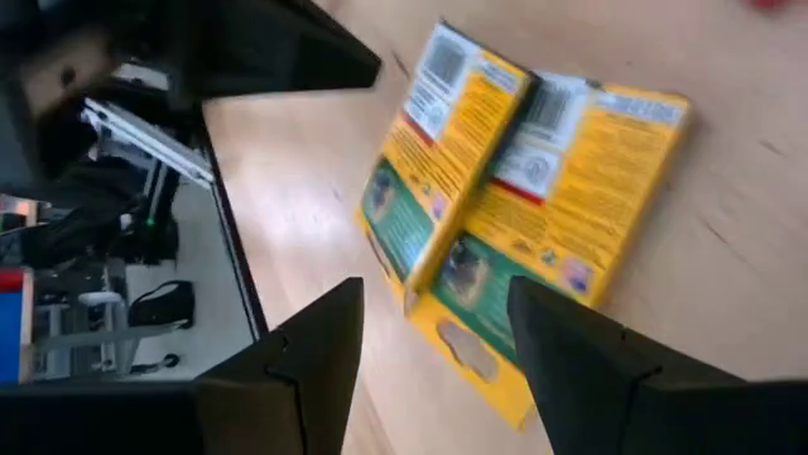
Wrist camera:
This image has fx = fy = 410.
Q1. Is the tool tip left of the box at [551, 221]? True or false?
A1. true

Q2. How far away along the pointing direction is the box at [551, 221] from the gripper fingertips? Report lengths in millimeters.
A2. The box at [551, 221] is 34 millimeters ahead.

